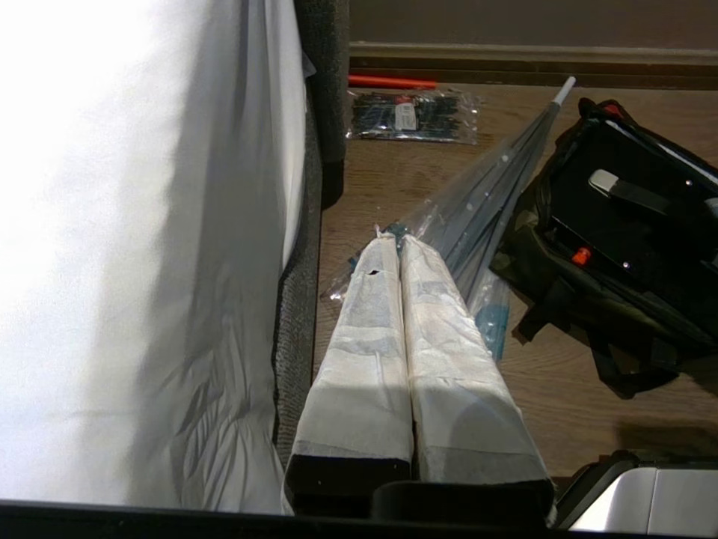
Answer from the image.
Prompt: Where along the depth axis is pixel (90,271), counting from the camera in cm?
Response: The picture puts pixel (90,271) at a depth of 16.4 centimeters.

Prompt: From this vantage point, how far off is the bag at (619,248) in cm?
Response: The camera is separated from the bag at (619,248) by 61.7 centimeters.

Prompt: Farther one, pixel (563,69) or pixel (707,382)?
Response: Comparing pixel (707,382) and pixel (563,69), the more distant object is pixel (563,69).

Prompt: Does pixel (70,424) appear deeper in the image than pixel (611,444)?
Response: Nope

